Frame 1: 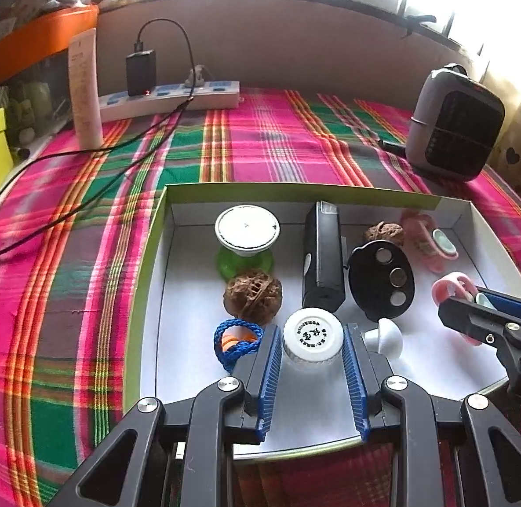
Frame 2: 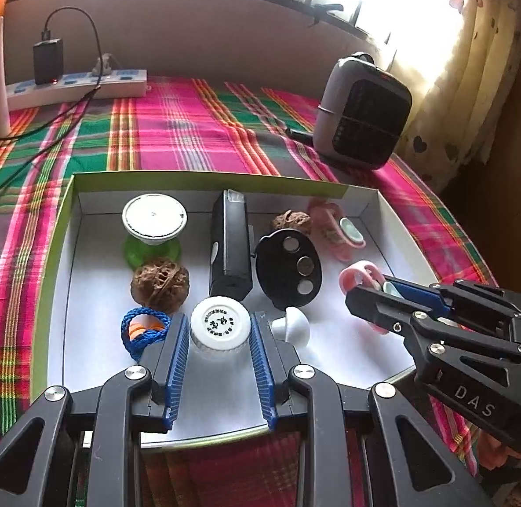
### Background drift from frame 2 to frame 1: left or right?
Right

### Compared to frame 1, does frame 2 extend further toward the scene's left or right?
Right

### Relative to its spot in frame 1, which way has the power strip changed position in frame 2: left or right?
Left

